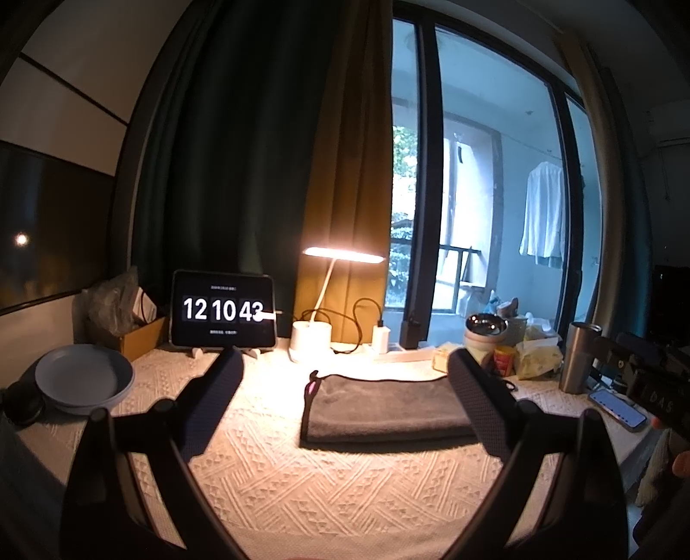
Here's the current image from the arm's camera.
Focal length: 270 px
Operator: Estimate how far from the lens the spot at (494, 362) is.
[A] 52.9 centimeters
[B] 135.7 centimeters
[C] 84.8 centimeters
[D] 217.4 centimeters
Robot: [A] 52.9 centimeters
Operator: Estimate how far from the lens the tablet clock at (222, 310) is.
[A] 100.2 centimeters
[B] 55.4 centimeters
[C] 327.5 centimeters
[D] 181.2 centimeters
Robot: [B] 55.4 centimeters
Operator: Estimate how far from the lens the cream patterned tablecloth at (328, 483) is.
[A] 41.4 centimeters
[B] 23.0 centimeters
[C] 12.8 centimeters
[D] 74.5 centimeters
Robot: [B] 23.0 centimeters
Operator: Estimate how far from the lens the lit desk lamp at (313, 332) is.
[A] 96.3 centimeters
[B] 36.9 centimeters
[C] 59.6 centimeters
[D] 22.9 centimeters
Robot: [C] 59.6 centimeters
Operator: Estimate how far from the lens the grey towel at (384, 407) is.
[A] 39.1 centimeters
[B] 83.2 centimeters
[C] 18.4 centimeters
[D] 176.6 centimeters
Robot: [A] 39.1 centimeters
